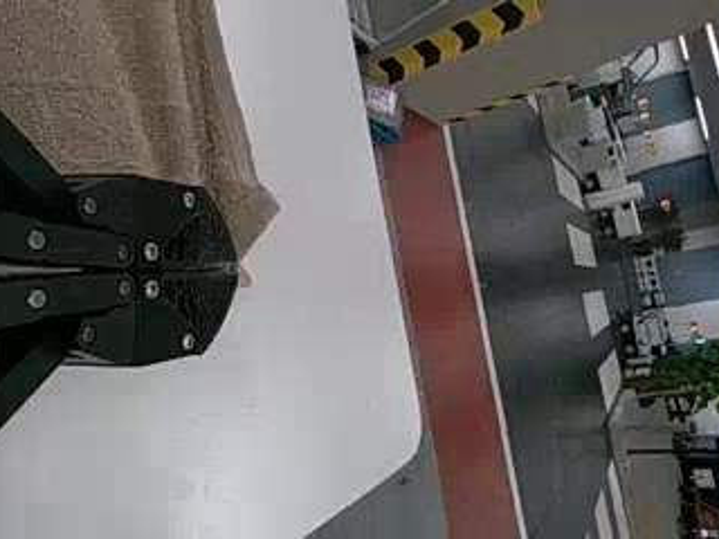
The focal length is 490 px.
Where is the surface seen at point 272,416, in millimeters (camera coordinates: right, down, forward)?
(-56, 97, 326)

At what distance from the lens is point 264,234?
35.2 cm

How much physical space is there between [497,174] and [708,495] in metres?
11.693

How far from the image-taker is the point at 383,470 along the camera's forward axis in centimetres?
40.5

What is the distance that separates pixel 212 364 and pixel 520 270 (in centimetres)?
392.0

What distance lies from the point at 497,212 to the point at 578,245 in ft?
10.789

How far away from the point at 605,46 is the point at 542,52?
0.323 meters

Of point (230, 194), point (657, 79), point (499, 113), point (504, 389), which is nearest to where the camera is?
point (230, 194)

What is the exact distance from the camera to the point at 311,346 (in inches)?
14.51

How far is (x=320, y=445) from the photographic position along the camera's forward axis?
355mm

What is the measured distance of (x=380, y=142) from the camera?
2253 millimetres

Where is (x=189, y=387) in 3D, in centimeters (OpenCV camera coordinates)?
(-9.5, 6.7, 28.4)

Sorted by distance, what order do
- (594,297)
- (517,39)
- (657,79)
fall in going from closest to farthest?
(517,39)
(594,297)
(657,79)

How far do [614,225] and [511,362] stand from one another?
7.617 meters

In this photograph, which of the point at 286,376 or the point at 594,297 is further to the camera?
the point at 594,297

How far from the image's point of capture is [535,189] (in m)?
5.102

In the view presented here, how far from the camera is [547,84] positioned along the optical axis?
99.74 inches

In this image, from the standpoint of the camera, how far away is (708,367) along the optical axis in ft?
24.151

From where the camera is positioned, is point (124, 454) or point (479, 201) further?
point (479, 201)

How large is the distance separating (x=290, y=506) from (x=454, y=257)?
8.663 ft

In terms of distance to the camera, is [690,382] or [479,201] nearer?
[479,201]

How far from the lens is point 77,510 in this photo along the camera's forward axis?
22.9cm

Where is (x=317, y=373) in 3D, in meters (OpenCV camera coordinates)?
(-0.030, 0.078, 0.369)
